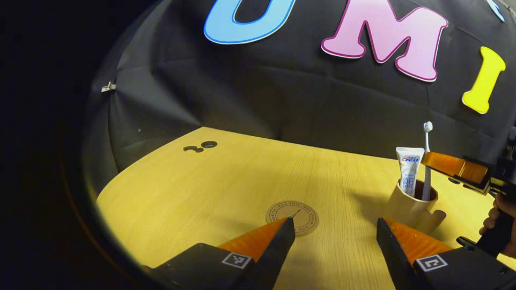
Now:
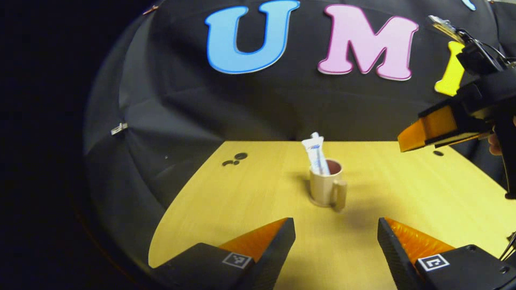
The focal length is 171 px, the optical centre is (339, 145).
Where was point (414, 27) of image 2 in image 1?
[444, 22]
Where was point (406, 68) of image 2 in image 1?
[431, 67]
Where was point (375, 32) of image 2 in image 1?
[398, 18]
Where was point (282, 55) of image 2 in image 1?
[281, 28]
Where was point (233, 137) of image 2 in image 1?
[212, 124]
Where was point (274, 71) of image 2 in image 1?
[270, 48]
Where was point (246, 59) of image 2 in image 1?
[240, 29]
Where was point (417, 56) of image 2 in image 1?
[444, 56]
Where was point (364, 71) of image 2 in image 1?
[380, 59]
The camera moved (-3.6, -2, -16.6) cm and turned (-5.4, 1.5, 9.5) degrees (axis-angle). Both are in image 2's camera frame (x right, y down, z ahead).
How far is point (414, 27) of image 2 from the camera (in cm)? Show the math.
In image 1: (444, 22)
Lens distortion: too large to triangulate
Depth by eye ≈ 46.6 cm
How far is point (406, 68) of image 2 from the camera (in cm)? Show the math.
In image 1: (431, 67)
Lens distortion: too large to triangulate
Depth by eye ≈ 56.4 cm
